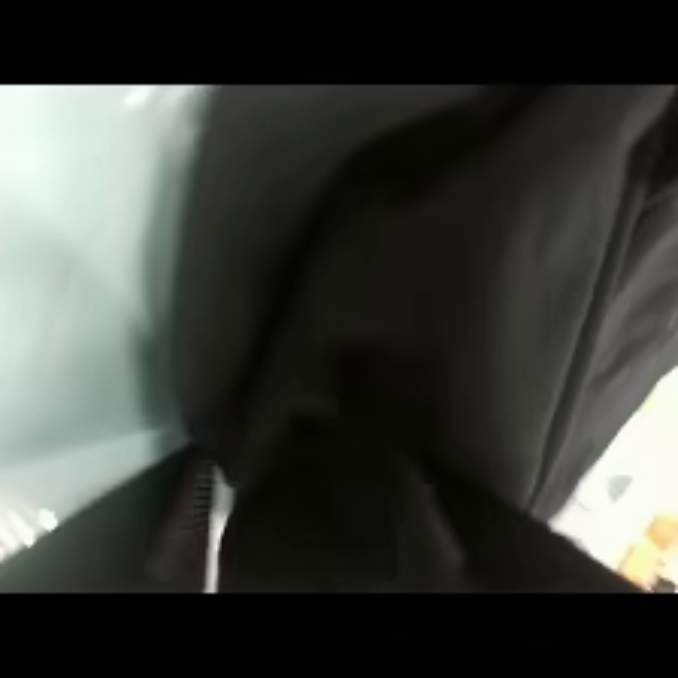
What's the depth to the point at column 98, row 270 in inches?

Its depth is about 5.2 in.

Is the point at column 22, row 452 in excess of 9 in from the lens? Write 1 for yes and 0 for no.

0

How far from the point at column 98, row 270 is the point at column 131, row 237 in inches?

approx 0.3 in

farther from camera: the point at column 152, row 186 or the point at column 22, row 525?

That's the point at column 22, row 525.

